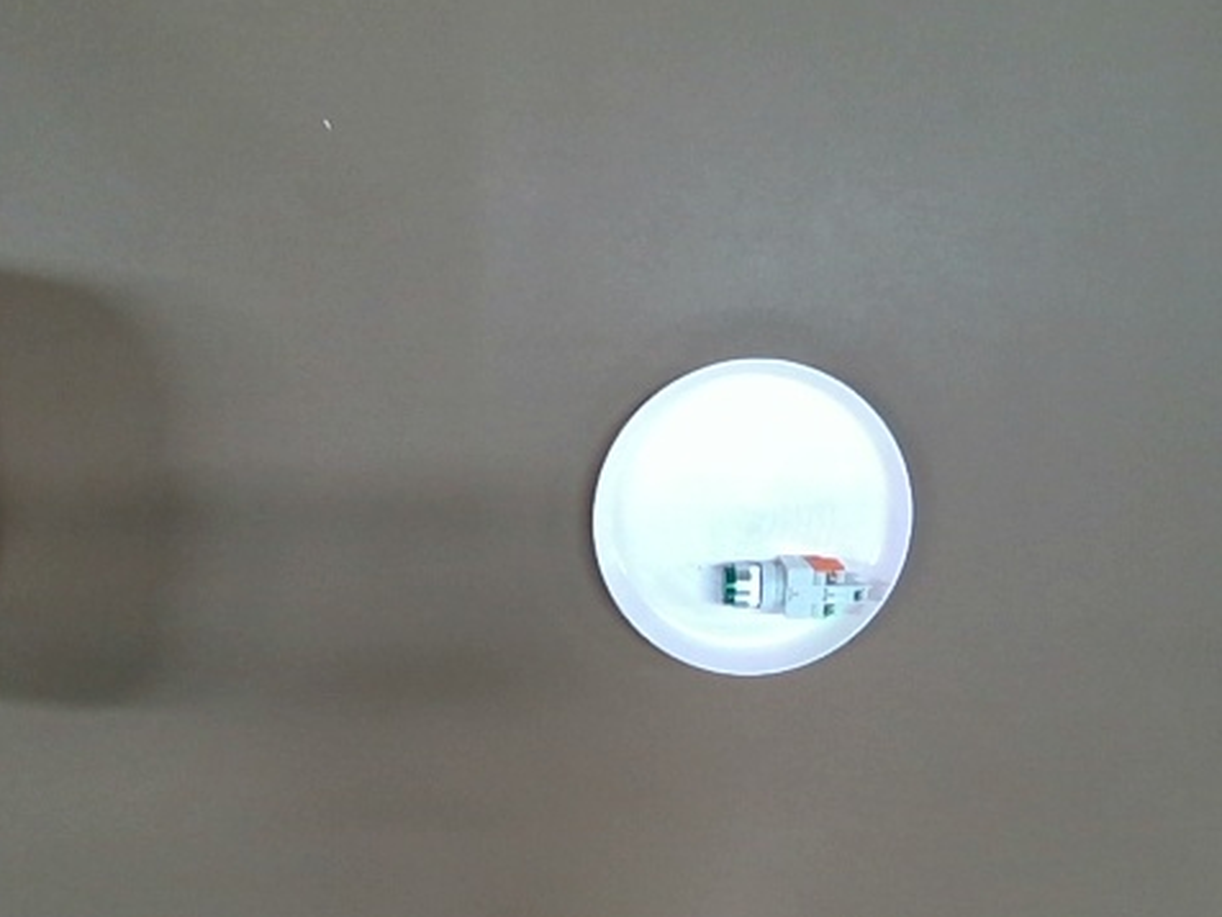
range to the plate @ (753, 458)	57.6 centimetres.
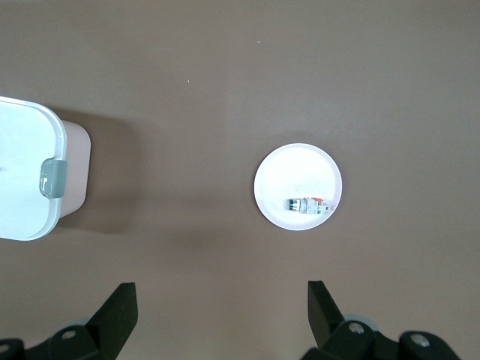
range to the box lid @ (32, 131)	47.1 centimetres.
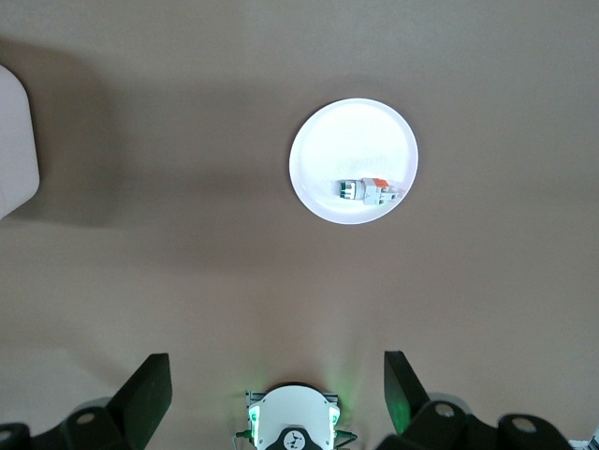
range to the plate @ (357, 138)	51.4 centimetres.
